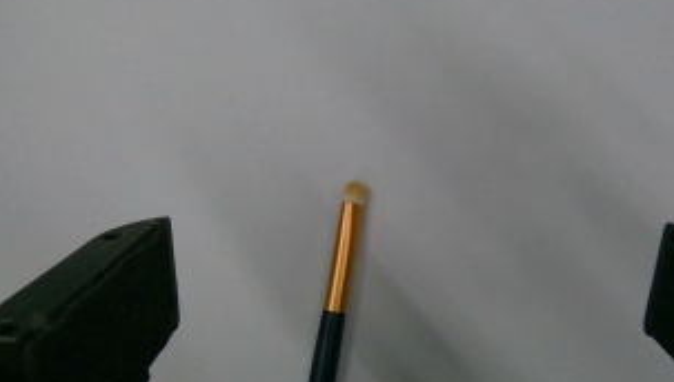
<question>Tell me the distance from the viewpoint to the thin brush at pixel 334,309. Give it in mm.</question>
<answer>154 millimetres</answer>
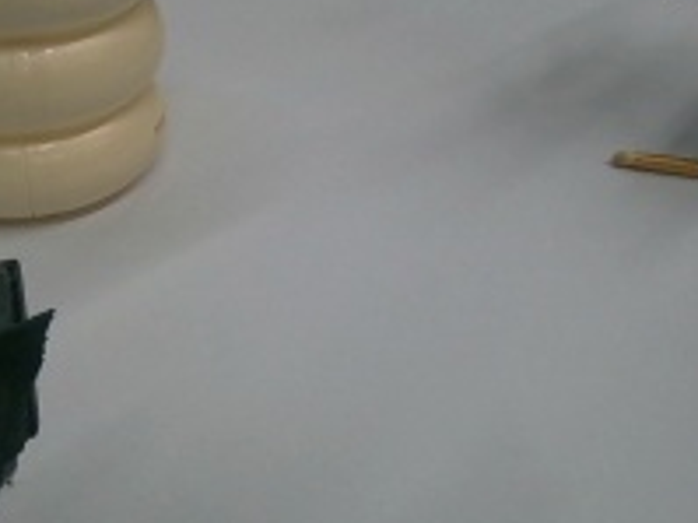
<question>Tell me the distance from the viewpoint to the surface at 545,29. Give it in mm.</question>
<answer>467 millimetres</answer>
